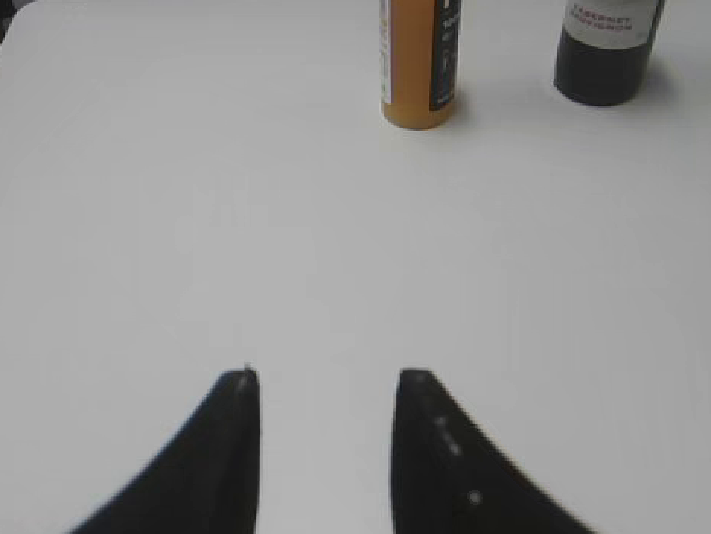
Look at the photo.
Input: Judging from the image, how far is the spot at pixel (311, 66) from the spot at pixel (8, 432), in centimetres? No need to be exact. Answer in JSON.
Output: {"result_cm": 33}
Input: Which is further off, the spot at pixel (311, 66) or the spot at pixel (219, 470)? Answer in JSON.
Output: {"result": "spot at pixel (311, 66)"}
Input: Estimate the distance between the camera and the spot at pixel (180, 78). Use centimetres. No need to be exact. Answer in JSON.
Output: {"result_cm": 54}
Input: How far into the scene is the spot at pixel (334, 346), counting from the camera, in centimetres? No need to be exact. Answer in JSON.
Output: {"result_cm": 39}
